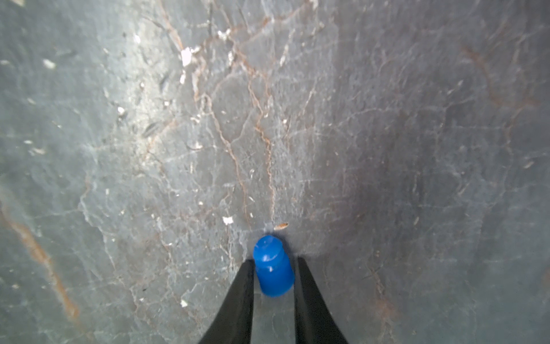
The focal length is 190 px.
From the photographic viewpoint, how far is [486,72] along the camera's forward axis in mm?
78

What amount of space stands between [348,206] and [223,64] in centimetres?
7.8

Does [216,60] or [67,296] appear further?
[67,296]

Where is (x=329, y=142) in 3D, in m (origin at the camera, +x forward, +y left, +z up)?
(0.082, -0.025, 0.010)

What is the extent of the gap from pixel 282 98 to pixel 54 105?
8.5cm

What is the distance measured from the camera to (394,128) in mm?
82

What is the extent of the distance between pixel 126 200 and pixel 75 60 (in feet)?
0.169

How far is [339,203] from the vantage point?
9.1 centimetres

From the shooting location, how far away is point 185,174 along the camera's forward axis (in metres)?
0.082

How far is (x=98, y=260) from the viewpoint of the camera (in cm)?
9.1

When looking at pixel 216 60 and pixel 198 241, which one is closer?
pixel 216 60

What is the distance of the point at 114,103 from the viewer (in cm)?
7.3

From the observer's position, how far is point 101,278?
9.5cm

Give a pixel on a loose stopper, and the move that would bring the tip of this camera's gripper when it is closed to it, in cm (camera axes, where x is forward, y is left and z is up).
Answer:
[273,272], offset (-0.8, -0.1, 0.6)

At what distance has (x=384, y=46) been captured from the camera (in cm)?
7.3

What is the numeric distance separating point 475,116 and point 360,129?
0.167 ft

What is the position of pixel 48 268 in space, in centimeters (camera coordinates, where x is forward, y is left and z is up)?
(9.1, 10.5, -4.5)
